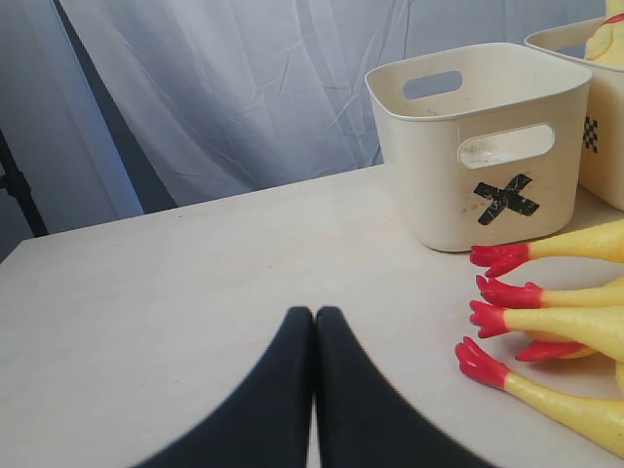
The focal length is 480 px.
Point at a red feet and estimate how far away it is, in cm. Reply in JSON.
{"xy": [478, 365], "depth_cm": 32.1}
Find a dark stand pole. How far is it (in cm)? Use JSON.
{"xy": [18, 185], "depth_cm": 77.3}
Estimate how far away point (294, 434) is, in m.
0.066
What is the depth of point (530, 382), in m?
0.307
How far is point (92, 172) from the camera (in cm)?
103.3
